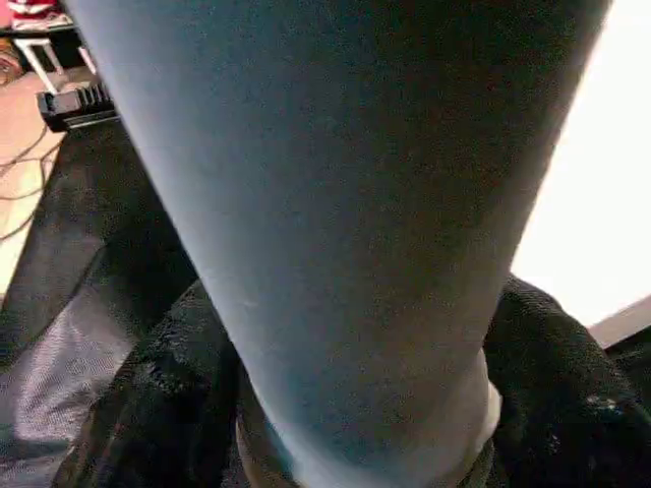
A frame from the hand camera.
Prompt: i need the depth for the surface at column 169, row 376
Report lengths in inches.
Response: 2.5 in

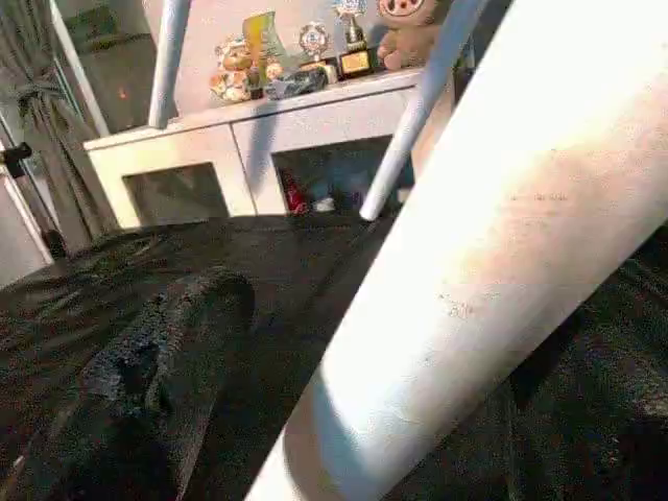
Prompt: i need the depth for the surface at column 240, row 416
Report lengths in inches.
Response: 11.3 in

